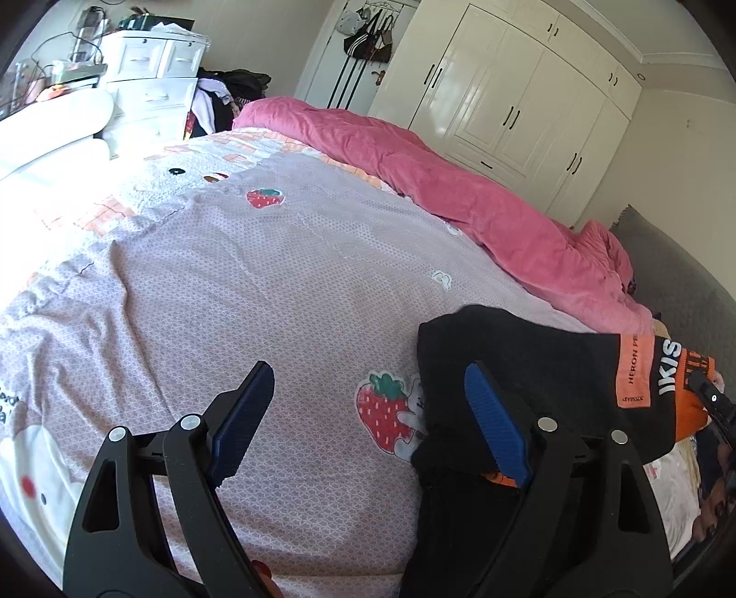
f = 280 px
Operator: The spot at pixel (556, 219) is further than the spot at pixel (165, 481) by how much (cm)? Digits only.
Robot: 231.7
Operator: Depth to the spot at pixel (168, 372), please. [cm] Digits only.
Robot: 15.4
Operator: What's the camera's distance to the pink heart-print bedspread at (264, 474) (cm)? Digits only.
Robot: No pink heart-print bedspread in view.
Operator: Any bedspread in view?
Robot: Yes.
